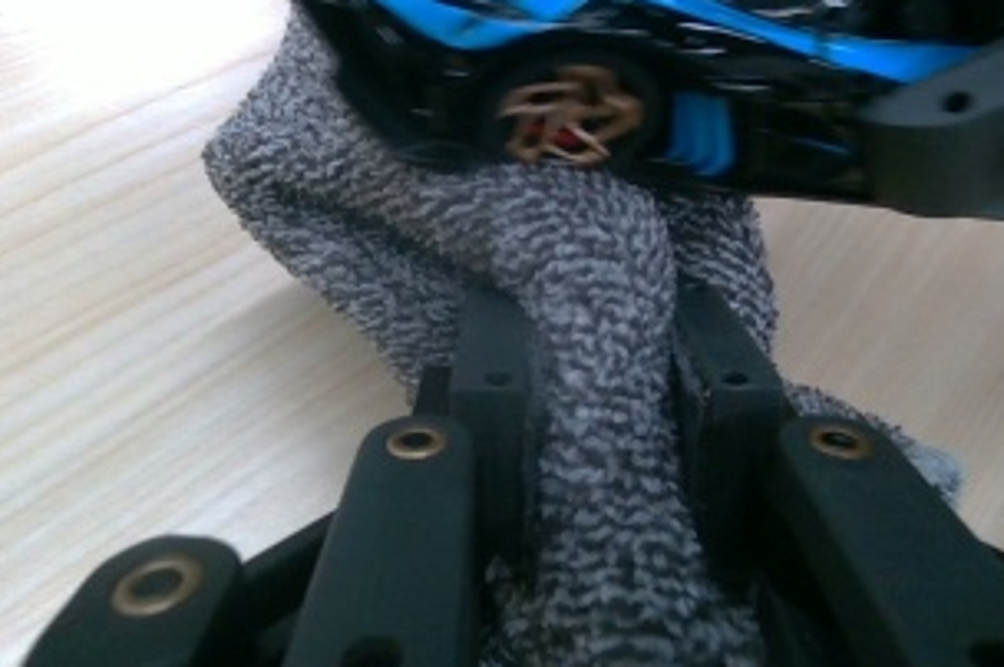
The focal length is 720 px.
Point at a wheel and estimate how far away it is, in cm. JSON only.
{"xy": [573, 107], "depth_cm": 9.4}
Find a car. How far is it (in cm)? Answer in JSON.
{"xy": [662, 34], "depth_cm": 8.6}
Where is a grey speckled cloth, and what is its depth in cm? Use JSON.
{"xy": [384, 229], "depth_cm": 10.1}
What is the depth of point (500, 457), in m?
0.074
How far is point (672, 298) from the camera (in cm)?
9.0
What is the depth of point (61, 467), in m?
0.143
